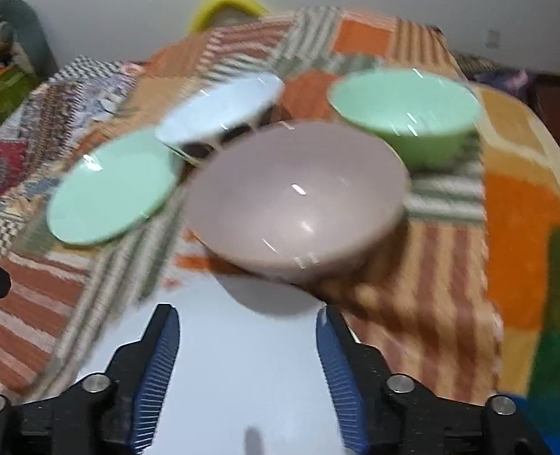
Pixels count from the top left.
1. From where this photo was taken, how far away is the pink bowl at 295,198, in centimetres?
29.5
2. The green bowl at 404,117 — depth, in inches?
13.9
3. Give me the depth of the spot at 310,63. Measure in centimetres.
58.8
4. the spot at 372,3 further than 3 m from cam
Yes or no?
No.
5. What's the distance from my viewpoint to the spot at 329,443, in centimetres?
16.7
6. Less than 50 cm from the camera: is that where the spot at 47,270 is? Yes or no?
Yes.
